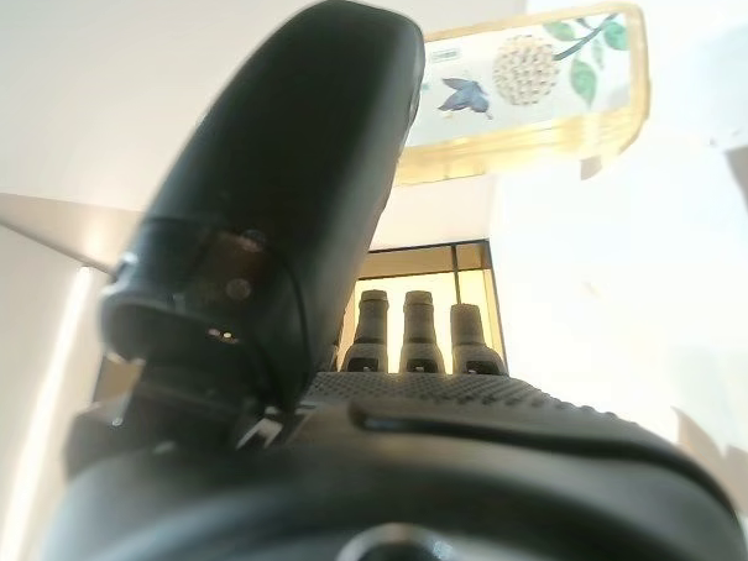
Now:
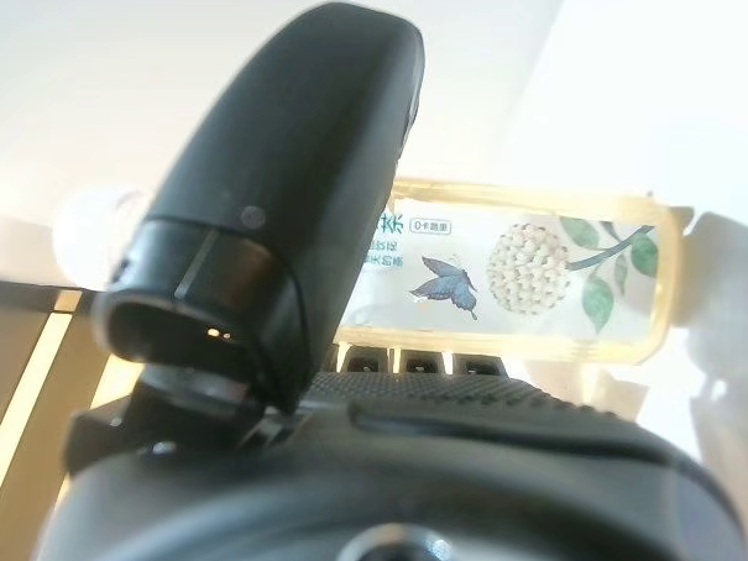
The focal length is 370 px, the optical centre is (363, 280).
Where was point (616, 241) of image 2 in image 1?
[589, 30]
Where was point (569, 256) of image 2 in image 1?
[554, 50]
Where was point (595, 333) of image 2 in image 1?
[586, 107]
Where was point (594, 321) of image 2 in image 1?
[583, 98]
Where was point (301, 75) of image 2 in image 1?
moved
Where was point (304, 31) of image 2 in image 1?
on the gripper
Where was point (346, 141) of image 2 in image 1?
on the gripper
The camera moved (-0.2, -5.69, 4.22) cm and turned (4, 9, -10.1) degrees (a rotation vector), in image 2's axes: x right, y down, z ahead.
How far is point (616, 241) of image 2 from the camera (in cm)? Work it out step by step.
Same point in image 1: (589, 30)
Lens distortion: small
Without the rotation = (589, 30) rotated by (-4, -9, 10.1) degrees = (542, 117)
Disparity in y = 117 - 241 = -124 px
Pixels from centre = 117 - 280 = -163 px
Depth = (focal length × move down - pixels from centre × move ahead) / disparity = (370 × (-5.69) - (-163) × 4.22) / (-124) = (-2105.3 - (-687.86)) / (-124) = -1417.44 / (-124) = 11.4 cm
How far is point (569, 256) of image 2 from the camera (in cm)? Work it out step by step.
Same point in image 1: (554, 50)
Lens distortion: small
Without the rotation = (554, 50) rotated by (-4, -9, 10.1) degrees = (511, 126)
Disparity in y = 126 - 256 = -130 px
Pixels from centre = 126 - 280 = -154 px
Depth = (focal length × move down - pixels from centre × move ahead) / disparity = (370 × (-5.69) - (-154) × 4.22) / (-130) = (-2105.3 - (-649.88)) / (-130) = -1455.42 / (-130) = 11.2 cm
